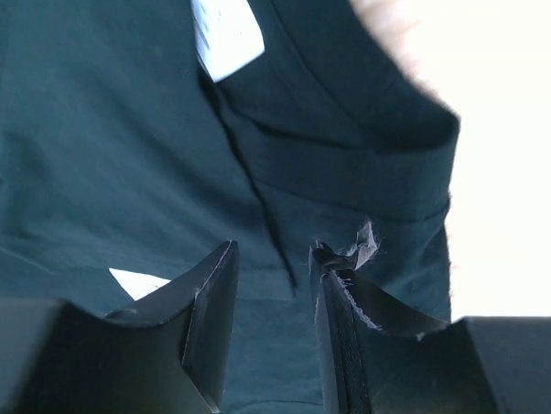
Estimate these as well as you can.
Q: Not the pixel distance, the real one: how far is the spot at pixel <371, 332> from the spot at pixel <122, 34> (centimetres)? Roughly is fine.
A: approx. 15 cm
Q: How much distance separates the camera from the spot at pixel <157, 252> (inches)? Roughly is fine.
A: approx. 8 in
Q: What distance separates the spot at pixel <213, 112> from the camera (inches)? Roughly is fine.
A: approx. 6 in
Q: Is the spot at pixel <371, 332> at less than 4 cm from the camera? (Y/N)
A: N
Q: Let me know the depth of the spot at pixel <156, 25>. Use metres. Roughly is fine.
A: approx. 0.14 m
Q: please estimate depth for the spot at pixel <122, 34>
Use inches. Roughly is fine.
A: approx. 6 in
